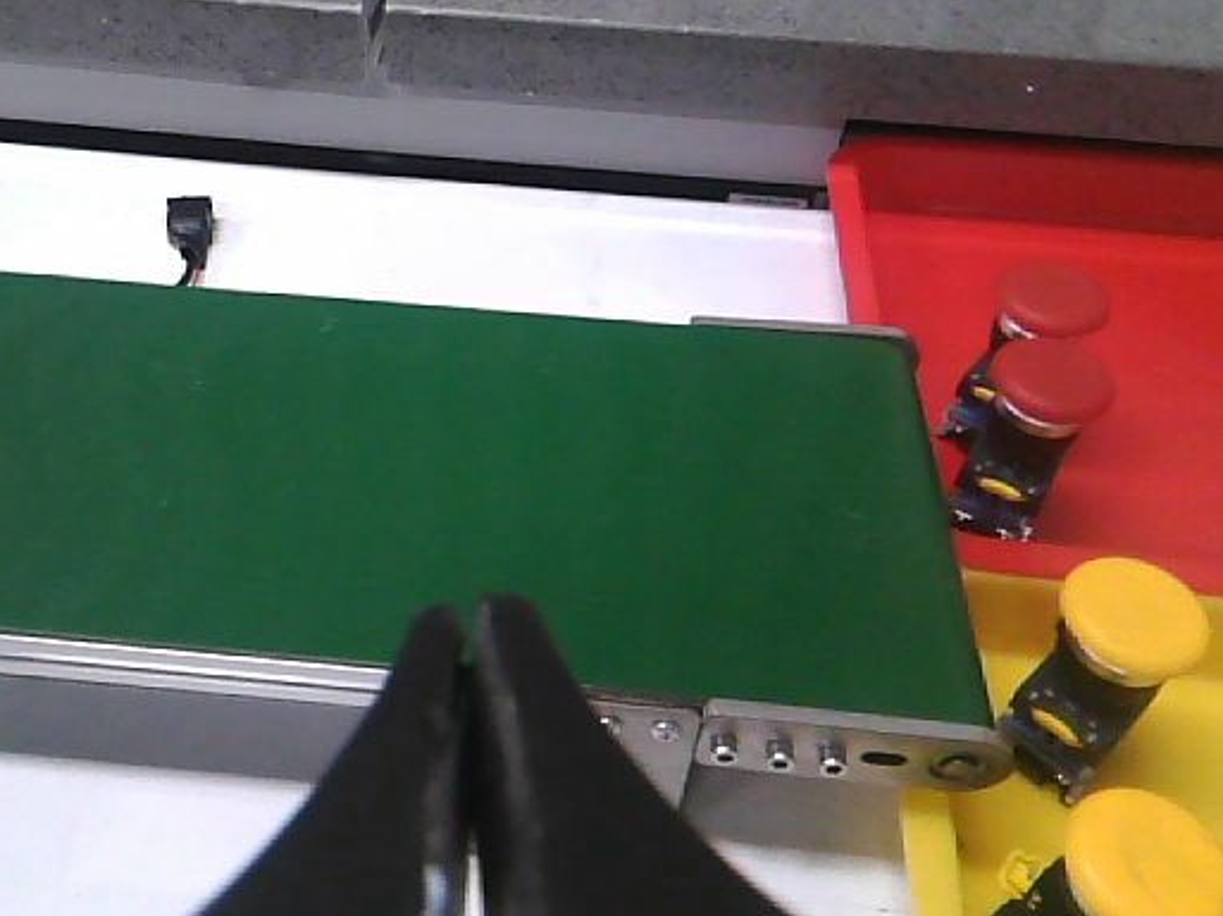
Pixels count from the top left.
Question: If I'm looking through this camera, how far away is the red button near (1052, 378) in centimeters?
Answer: 38.9

Question: Which of the red tray and the yellow button near (1135, 621) is the camera farther from?
Answer: red tray

Question: What would you say the width of the red button near (1052, 378) is in centimeters?
Answer: 3.7

Question: need distance the red button near (1052, 378) to the yellow button near (1135, 621)
I need it in centimeters.
Answer: 9.5

